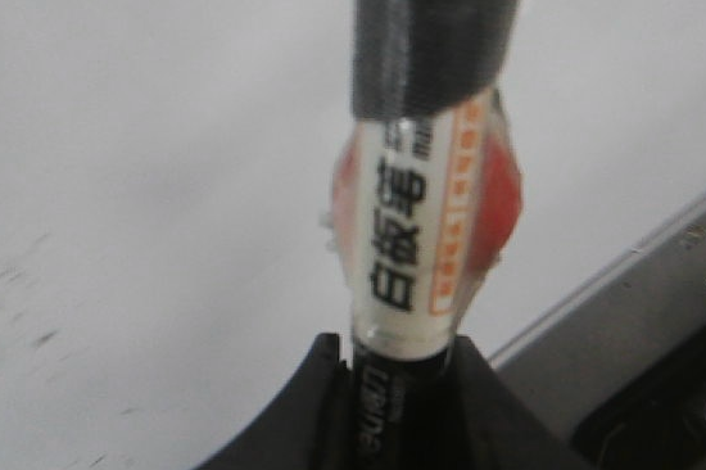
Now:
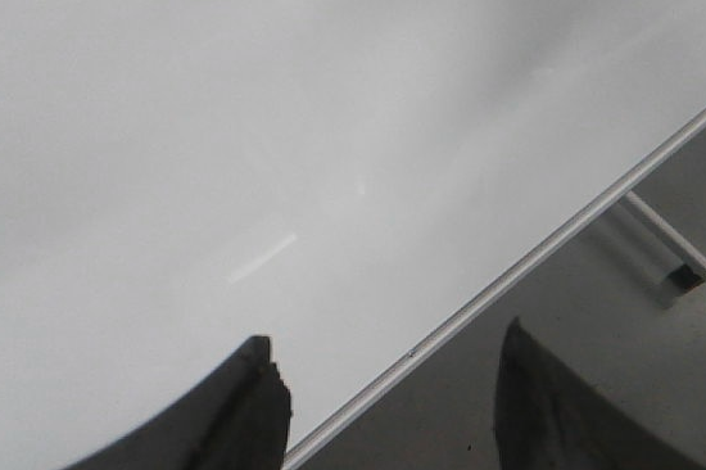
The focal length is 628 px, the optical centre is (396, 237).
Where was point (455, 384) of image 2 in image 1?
hidden
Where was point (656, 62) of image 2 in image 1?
out of view
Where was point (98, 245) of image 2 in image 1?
[303, 176]
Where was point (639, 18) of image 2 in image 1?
out of view
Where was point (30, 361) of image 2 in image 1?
[239, 307]
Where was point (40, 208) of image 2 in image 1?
[235, 141]
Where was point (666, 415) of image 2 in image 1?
out of view
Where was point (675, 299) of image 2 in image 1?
out of view
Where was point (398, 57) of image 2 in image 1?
out of view
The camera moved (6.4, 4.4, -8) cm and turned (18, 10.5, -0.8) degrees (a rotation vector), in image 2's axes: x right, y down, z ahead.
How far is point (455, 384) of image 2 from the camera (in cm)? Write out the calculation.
Match in image 1: hidden, so can't triangulate
Estimated depth: about 115.2 cm
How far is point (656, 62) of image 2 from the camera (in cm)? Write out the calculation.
Match in image 1: out of view, so can't triangulate
Estimated depth: about 48.4 cm
